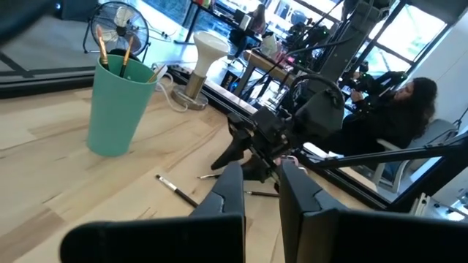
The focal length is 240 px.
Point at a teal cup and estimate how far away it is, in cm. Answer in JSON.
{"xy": [121, 98], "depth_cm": 29.5}
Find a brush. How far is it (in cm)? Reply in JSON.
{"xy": [127, 53], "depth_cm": 33.0}
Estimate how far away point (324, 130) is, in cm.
36.5
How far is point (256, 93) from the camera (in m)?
3.055
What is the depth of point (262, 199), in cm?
43.3
